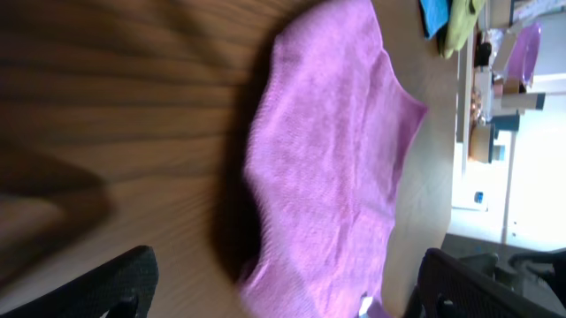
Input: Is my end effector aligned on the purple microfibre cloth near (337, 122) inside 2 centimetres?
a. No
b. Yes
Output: a. No
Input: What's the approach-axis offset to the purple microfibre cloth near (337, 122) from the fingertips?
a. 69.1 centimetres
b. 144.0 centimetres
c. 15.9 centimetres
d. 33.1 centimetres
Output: c. 15.9 centimetres
